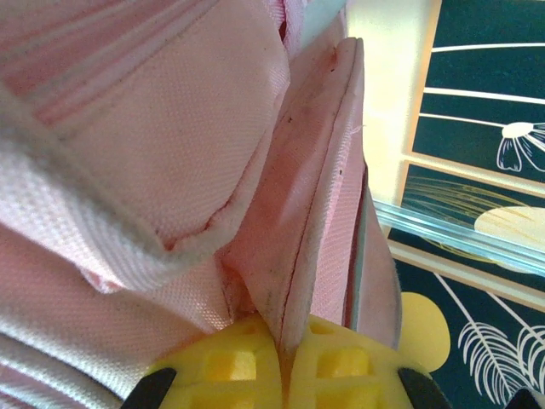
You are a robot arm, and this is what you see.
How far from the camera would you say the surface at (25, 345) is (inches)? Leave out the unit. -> 2.5
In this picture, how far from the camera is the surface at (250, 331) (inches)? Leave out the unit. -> 3.1
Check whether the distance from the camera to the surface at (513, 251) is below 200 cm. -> yes
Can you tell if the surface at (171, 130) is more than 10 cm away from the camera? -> no
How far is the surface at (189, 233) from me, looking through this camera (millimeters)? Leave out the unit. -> 78
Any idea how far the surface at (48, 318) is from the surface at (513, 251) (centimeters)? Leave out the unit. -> 92.4
